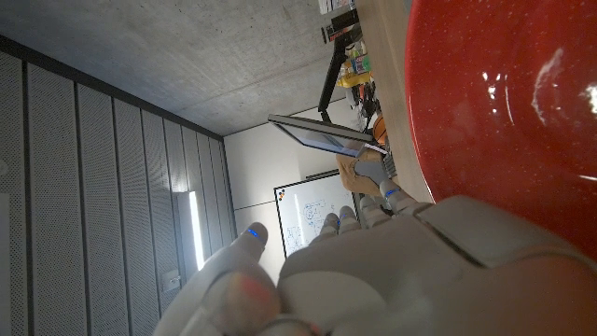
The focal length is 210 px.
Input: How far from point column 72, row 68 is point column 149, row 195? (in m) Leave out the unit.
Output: 0.83
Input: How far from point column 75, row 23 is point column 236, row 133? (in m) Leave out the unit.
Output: 1.67
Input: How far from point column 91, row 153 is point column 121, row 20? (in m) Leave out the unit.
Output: 0.74
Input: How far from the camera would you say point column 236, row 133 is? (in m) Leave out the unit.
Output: 2.65
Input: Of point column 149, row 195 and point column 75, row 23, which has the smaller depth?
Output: point column 75, row 23
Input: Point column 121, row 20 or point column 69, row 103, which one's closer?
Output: point column 121, row 20
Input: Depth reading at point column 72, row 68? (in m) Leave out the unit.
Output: 1.26
